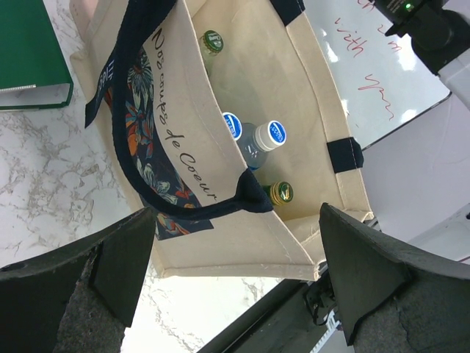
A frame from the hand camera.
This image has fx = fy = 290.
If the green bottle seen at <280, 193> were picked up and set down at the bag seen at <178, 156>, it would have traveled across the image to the left.
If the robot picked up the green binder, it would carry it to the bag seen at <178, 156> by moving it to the right in the frame.
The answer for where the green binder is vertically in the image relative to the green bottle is up.
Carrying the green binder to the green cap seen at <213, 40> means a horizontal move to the right in the frame.
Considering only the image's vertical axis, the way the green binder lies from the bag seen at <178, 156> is up.
